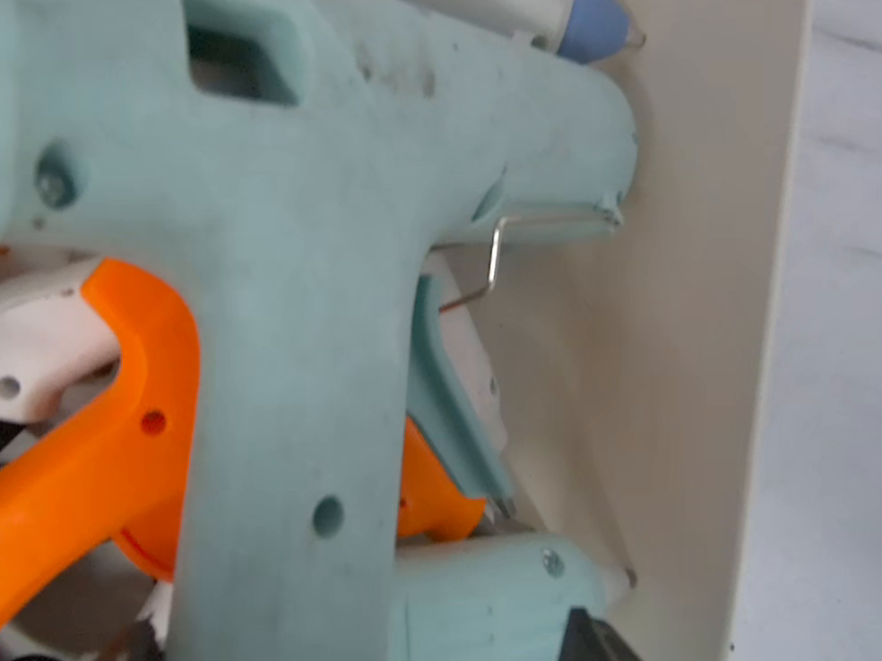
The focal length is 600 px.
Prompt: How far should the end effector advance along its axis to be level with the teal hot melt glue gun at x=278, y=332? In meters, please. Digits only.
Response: 0.012

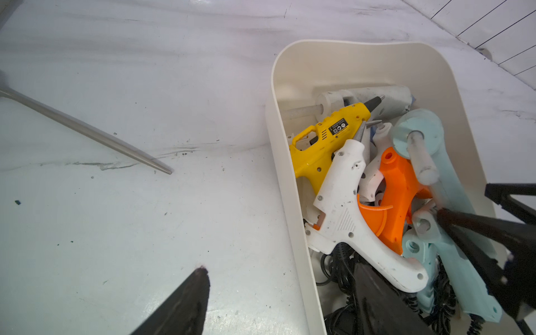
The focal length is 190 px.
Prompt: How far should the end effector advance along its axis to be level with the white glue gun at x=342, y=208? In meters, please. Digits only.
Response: 0.074

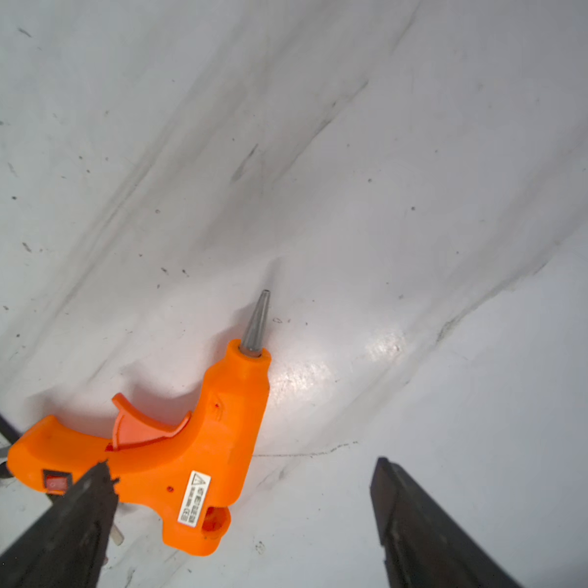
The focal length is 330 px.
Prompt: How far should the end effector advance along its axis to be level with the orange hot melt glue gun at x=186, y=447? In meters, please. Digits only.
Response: 0.032

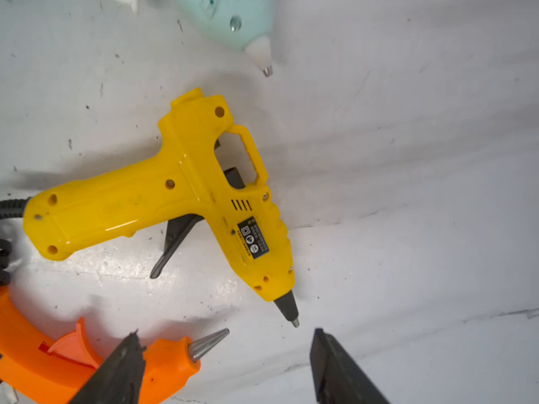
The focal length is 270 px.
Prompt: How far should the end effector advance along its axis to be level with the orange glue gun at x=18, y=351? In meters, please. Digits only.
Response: 0.028

